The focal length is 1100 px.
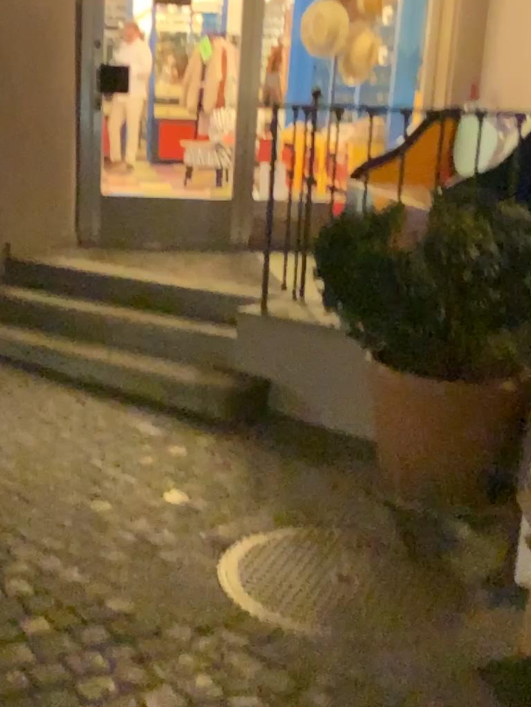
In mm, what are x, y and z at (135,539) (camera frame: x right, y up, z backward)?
(-396, -566, -3341)

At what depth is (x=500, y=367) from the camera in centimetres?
371

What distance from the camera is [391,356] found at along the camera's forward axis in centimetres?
376

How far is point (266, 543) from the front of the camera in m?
3.39

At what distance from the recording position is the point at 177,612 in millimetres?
2901

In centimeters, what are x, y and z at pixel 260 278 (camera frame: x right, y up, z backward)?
(-2, 32, -473)

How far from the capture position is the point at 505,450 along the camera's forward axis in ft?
12.4

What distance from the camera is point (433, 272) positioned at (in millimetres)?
3768

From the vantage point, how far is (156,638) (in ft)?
9.05

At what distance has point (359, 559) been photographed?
3.36 metres

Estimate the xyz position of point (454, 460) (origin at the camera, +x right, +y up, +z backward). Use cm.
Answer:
(62, -35, -369)

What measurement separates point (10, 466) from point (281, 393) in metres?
1.24

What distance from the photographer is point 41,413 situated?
4.34 m
